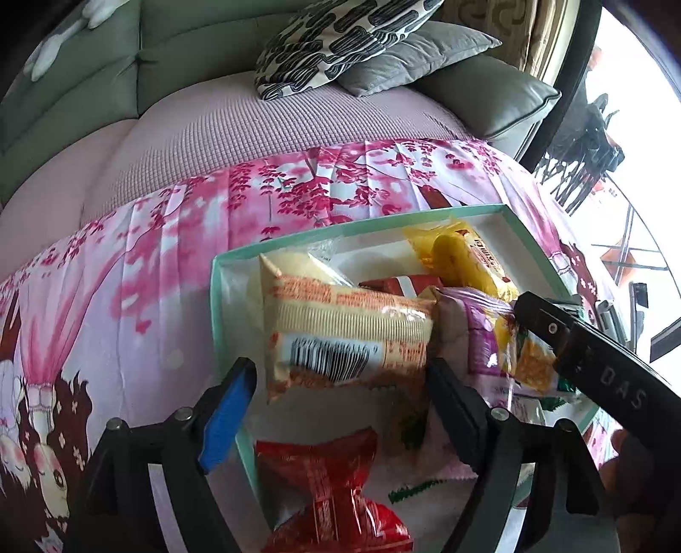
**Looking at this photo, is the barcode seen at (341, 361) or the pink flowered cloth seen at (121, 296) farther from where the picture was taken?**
pink flowered cloth

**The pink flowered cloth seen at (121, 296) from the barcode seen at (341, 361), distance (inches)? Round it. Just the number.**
8

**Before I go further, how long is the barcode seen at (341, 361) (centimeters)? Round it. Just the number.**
3

